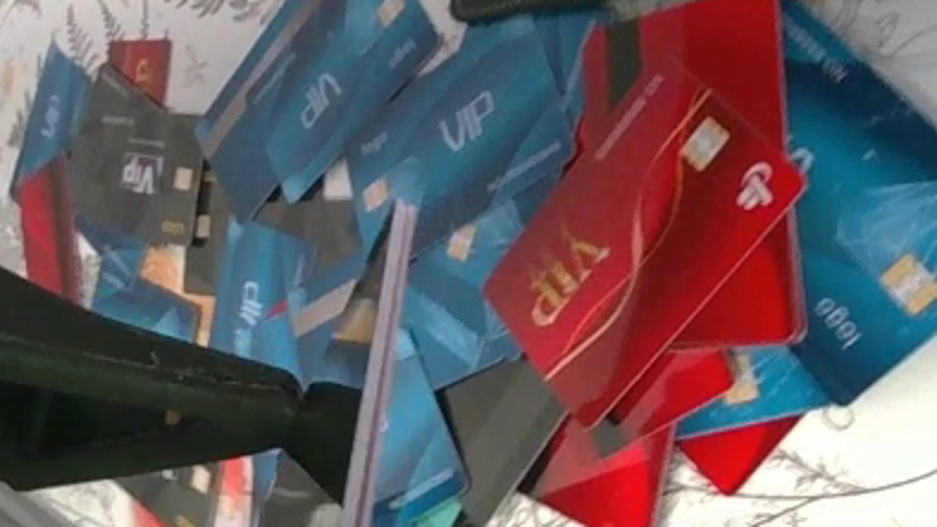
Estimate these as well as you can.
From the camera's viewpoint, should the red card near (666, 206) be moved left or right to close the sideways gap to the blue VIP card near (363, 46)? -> Left
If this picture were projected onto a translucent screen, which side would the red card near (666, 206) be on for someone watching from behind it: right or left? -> Left
